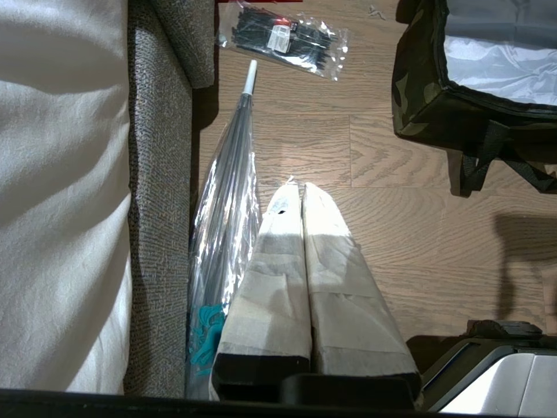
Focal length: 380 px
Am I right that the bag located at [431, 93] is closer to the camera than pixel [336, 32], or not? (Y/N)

Y.

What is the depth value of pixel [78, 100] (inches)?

Around 9.2 in.

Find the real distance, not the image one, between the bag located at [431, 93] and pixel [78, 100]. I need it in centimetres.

Around 47.8 cm.

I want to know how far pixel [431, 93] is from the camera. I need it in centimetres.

Around 55.2 cm.

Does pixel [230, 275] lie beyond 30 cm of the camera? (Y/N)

Y.

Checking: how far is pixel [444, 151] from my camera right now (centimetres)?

Around 67.5 cm.

